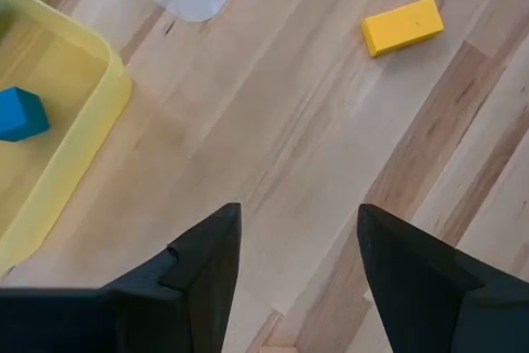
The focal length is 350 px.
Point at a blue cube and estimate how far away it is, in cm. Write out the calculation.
Pixel: (11, 108)
Edges: (4, 91), (21, 140)
Apparent size = sqrt((21 - 4)^2 + (140 - 91)^2) = 52 px
Physical size: about 3.8 cm
Distance from the camera = focal length * physical size / apparent size = 350 * 3.8 / 52 = 25.6 cm
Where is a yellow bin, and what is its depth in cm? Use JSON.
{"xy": [1, 43], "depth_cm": 27.6}
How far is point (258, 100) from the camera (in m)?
0.287
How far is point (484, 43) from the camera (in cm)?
29.8
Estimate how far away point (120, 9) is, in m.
0.286
